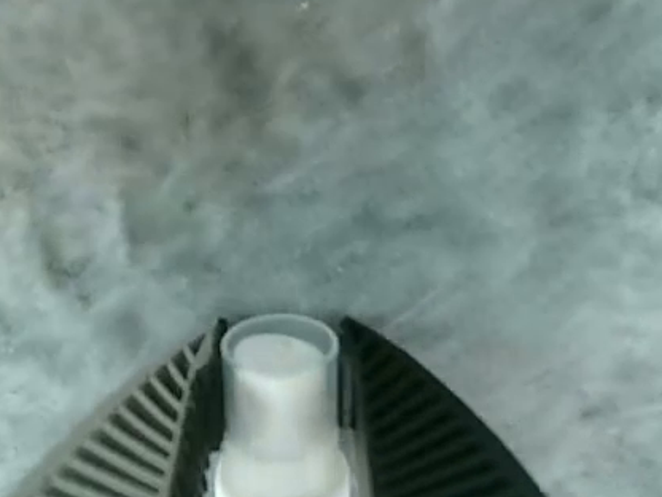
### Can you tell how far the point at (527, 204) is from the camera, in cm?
Around 13.1 centimetres

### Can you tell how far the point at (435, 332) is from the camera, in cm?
Around 13.7 centimetres

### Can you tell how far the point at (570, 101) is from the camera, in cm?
Around 12.7 centimetres

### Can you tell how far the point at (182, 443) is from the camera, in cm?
Around 10.1 centimetres

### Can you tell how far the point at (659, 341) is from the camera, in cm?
Around 14.0 centimetres

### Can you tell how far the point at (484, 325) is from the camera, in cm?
Around 13.7 centimetres

